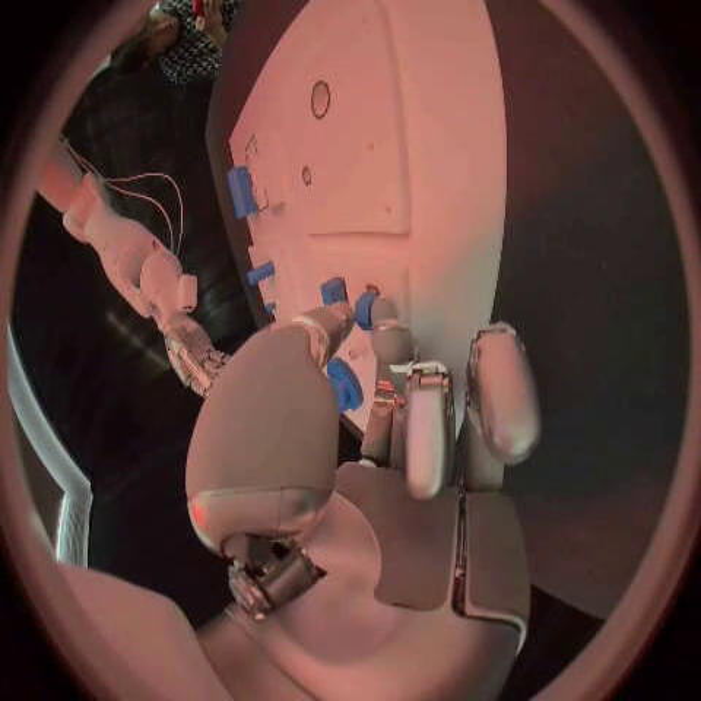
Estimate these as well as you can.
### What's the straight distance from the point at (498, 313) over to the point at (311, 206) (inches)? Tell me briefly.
Close to 6.1 inches.

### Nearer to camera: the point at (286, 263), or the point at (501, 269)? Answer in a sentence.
The point at (501, 269) is closer.

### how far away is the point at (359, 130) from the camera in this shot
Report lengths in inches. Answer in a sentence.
It's roughly 3.5 inches from the lens.

